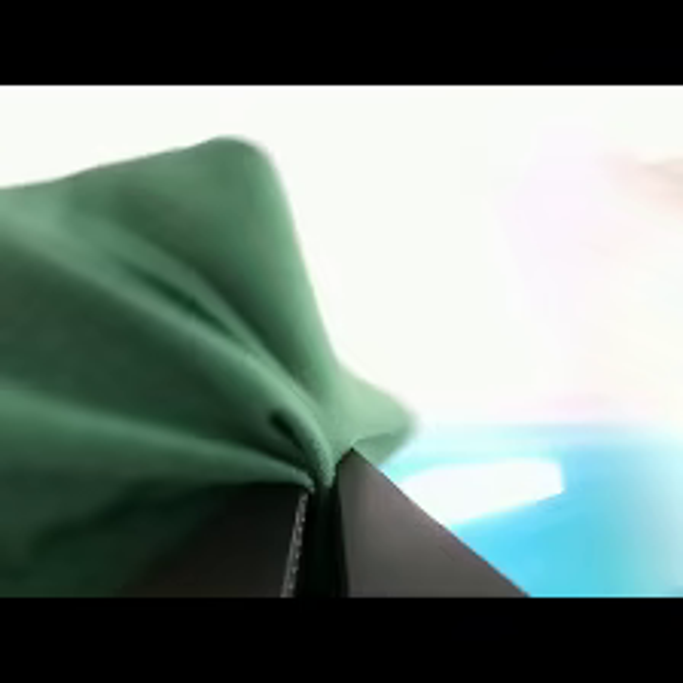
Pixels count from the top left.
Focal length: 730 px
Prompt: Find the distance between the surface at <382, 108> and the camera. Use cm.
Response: Around 72.3 cm.

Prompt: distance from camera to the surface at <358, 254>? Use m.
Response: Around 0.630 m.

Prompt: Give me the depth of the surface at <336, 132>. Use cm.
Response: Around 67.1 cm.

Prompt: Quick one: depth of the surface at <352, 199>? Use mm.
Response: Around 651 mm.

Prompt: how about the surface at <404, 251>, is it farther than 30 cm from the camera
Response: Yep.

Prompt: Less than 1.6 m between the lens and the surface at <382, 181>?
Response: Yep.

